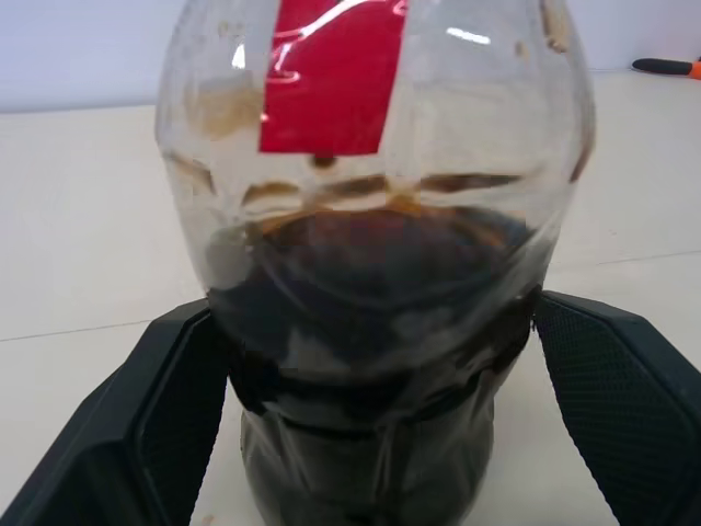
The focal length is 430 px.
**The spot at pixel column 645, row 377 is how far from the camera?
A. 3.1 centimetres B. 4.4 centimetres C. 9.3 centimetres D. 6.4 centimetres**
D

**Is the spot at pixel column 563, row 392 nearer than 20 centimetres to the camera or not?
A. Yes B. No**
A

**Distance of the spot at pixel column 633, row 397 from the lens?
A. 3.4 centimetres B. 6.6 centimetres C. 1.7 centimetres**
B

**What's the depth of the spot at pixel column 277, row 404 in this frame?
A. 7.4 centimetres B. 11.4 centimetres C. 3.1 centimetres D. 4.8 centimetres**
A

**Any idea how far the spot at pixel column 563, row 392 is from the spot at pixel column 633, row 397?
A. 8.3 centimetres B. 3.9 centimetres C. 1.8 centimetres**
C

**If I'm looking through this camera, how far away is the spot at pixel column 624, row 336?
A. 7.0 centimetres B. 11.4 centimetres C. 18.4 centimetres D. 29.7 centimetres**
A

